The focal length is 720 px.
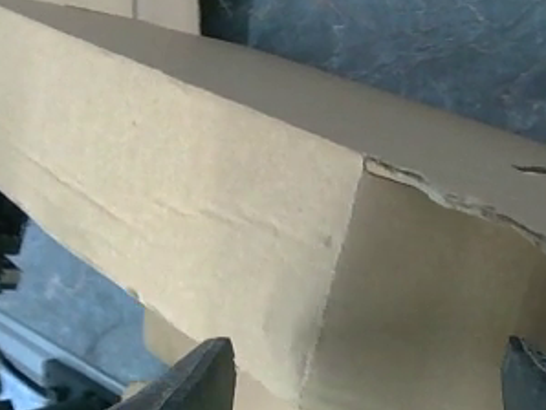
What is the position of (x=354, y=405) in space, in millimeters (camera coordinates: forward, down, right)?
(153, 44, 18)

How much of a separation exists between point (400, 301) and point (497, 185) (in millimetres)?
35

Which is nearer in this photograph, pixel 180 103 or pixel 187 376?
pixel 187 376

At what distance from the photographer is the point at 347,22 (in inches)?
15.16

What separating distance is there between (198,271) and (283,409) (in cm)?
29.4

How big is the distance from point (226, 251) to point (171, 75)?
0.053m

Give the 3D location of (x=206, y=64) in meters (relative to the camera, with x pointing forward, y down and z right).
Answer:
(0.249, -0.046, -0.021)

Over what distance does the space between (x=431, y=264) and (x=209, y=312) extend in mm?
57

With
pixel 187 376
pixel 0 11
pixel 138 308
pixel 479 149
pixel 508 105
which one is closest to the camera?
pixel 187 376

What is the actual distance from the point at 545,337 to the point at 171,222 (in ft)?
0.318

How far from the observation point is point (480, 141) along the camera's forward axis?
0.236 m

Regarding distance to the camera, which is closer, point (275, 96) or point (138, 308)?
point (275, 96)

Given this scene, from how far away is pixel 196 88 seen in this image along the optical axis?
18.6 centimetres

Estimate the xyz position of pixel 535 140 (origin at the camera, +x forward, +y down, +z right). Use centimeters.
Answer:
(30.6, -2.9, 11.5)

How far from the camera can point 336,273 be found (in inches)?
5.78

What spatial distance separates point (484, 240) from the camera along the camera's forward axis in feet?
0.486

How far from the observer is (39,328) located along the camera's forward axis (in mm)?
722

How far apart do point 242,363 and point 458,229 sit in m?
0.059

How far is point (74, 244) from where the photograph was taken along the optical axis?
220 mm

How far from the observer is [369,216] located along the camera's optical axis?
5.71 inches

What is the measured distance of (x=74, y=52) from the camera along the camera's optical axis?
0.227 m

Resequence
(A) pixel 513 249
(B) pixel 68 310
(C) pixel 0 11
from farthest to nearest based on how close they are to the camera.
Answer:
(B) pixel 68 310
(C) pixel 0 11
(A) pixel 513 249
